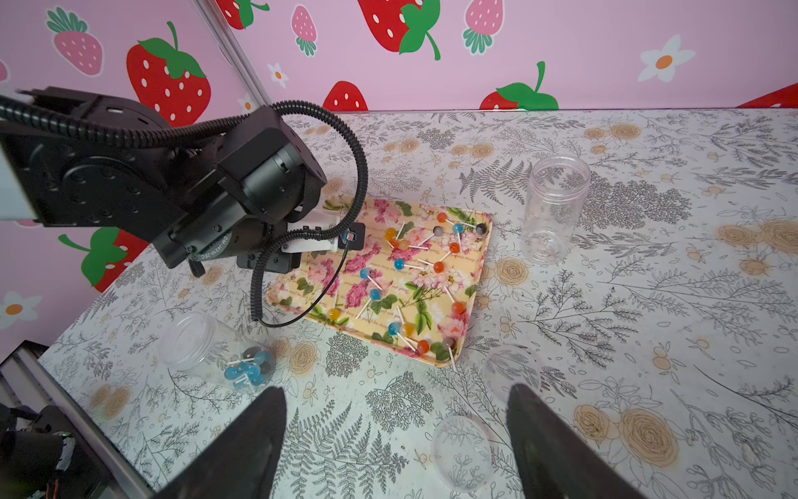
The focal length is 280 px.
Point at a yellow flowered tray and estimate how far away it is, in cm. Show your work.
Position in the image: (414, 293)
Edge pixels: (378, 345), (429, 205)
Span in the image = sqrt((429 - 378)**2 + (345 - 205)**2) = 149 px
Real span ~ 21.3 cm
Depth = focal length * real span / span in the image = 280 * 21.3 / 149 = 40.0 cm
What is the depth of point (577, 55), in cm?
47.1
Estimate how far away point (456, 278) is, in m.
0.369
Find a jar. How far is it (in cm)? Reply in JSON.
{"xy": [558, 188], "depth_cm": 29.2}
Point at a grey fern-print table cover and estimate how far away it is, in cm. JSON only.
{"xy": [658, 326], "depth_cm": 28.3}
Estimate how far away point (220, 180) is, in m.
0.195
